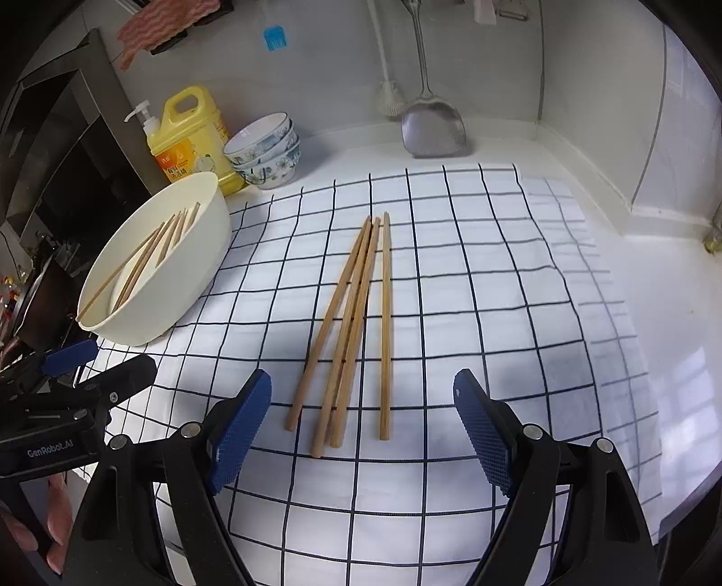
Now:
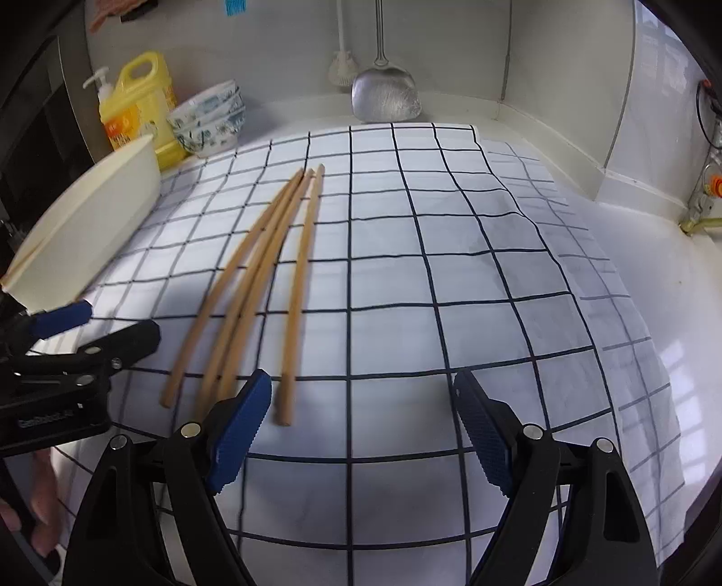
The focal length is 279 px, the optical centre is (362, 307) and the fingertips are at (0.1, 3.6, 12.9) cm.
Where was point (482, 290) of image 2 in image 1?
[517, 340]
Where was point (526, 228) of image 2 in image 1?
[555, 281]
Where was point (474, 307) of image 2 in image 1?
[510, 355]
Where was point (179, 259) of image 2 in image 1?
[273, 305]
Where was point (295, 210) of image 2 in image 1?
[372, 263]
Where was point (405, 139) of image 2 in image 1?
[457, 184]
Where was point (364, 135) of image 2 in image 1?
[420, 179]
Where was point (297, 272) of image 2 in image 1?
[384, 325]
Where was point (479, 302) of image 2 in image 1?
[514, 351]
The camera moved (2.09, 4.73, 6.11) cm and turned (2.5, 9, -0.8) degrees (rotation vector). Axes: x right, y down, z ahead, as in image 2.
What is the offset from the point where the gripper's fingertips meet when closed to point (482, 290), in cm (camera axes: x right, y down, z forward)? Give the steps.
Match in image 1: (517, 340)
Lens distortion: too large to triangulate
Estimated depth: about 15.2 cm
Right of the camera: about 7.0 cm
Down from the camera: about -1.0 cm
Offset = (right, down, depth) - fingertips = (7.0, -1.0, 15.2) - (0.1, 3.6, 12.9) = (6.9, -4.6, 2.3) cm
If I closed now, would that point be between the fingertips? no
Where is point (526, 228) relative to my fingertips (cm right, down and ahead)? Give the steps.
Match in image 1: (555, 281)
Lens distortion: too large to triangulate
Estimated depth: about 17.7 cm
Right of the camera: about 12.3 cm
Down from the camera: about -6.0 cm
Offset = (right, down, depth) - fingertips = (12.3, -6.0, 17.7) - (0.1, 3.6, 12.9) = (12.2, -9.6, 4.8) cm
If I closed now, would that point be between the fingertips? no
